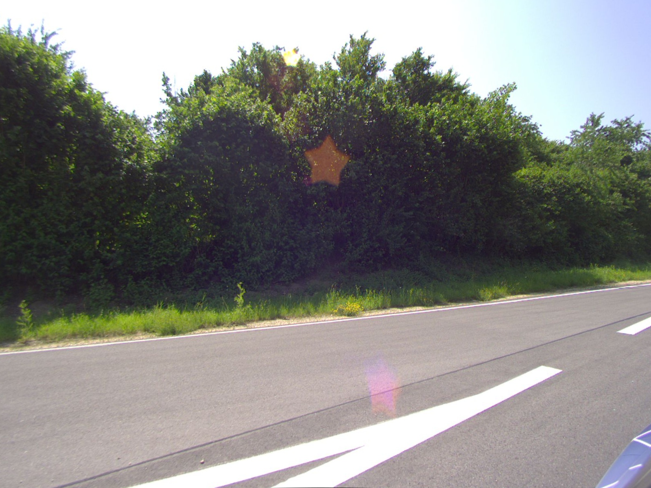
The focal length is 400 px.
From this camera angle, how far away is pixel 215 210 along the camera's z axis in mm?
14601

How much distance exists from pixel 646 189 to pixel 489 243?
52.0ft

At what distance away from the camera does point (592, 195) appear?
21098 mm

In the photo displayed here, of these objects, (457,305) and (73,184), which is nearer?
(457,305)

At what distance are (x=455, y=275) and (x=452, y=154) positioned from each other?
4.97 metres

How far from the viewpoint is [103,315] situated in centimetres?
864

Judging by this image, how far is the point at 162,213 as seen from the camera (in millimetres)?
11712

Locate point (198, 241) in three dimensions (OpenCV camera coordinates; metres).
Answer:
(-3.98, -0.07, 12.65)

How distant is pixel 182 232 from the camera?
11.8 m

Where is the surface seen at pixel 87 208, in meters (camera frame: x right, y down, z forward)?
(-6.44, -0.94, 10.87)

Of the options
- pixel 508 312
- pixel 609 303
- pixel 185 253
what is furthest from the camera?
pixel 185 253

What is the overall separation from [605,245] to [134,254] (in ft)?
81.0

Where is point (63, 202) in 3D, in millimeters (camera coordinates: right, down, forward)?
(-6983, -1075, 10698)

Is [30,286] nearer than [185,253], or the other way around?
[30,286]

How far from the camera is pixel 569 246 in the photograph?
836 inches

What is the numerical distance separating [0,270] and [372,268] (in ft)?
37.1

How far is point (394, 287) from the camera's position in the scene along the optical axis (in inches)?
514

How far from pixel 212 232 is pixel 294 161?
4171 mm

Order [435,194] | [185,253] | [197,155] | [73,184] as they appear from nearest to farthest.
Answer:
[73,184] → [197,155] → [185,253] → [435,194]

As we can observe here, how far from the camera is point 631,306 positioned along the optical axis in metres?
9.59

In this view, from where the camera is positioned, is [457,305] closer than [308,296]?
Yes

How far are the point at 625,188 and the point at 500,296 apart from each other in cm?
2138

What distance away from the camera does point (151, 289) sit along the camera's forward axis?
1086cm
